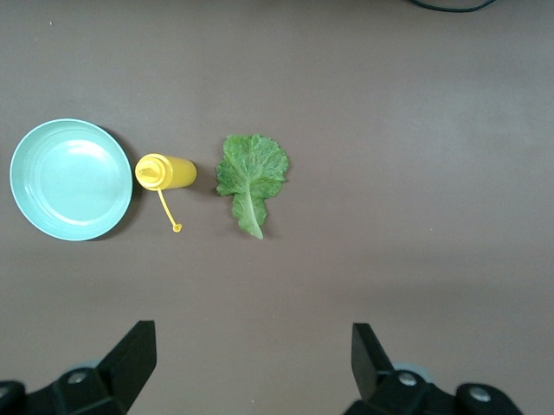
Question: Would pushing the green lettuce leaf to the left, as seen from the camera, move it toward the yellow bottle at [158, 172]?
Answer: Yes.

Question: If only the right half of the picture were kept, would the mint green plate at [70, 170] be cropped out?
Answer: Yes.

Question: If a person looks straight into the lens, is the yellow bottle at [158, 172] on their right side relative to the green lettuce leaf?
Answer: Yes.

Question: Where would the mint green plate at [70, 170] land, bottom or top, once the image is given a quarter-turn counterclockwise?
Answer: Bottom.

